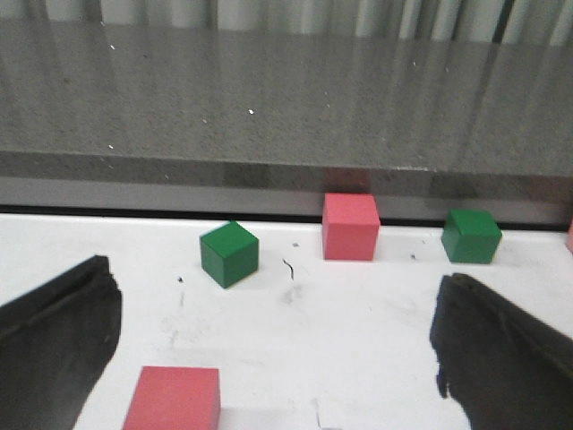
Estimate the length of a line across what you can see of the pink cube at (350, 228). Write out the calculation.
True size ≈ 7.8 cm
Opposite edges: (350, 259), (352, 194)
Size in pixels = √((352 − 350)² + (259 − 194)²) = 65 px
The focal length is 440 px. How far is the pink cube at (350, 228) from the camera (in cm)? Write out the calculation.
Depth = focal length × true size / size in pixels = 440 × 7.8 / 65 = 52.8 cm
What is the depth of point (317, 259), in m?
0.53
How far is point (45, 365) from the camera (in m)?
0.08
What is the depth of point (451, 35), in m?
1.07
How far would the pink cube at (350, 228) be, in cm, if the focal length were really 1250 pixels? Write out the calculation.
Depth = focal length × true size / size in pixels = 1250 × 7.8 / 65 = 150.0 cm
